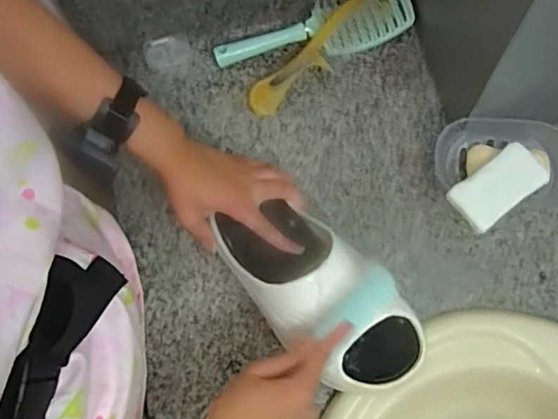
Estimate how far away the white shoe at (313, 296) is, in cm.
54.7
